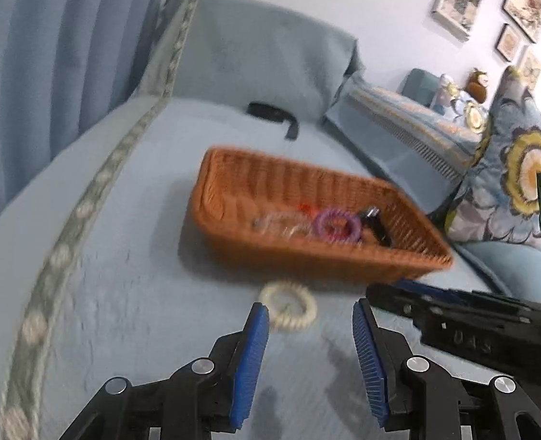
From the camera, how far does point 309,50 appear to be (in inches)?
41.21

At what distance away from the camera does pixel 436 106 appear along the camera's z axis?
116.3cm

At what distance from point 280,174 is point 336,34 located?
100.1 centimetres

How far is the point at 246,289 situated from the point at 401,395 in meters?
0.218

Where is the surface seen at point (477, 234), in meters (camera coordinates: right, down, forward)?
(0.395, 0.023, 0.467)

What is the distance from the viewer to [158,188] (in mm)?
383

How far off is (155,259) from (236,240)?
0.311 ft

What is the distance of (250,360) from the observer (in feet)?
0.279

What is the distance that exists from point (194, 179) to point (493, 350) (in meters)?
0.414

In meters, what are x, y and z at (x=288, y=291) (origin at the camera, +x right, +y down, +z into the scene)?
(0.017, 0.067, 0.277)

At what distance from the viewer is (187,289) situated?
0.824ft

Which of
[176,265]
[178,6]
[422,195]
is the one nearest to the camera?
[176,265]

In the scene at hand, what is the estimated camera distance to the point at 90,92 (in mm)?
618

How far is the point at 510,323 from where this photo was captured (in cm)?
9.6

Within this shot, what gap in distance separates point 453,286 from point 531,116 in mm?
379

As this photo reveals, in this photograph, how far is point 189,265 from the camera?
27.6 centimetres

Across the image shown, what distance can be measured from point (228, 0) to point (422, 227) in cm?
109.3

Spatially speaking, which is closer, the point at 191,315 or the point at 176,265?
the point at 191,315

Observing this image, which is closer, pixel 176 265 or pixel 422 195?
pixel 176 265

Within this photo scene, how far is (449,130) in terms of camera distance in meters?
0.641

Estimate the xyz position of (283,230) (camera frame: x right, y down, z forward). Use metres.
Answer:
(0.014, 0.012, 0.333)

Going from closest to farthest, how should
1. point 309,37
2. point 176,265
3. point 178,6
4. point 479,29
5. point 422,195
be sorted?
1. point 176,265
2. point 422,195
3. point 178,6
4. point 309,37
5. point 479,29

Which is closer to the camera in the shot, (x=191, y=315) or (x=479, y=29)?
(x=191, y=315)
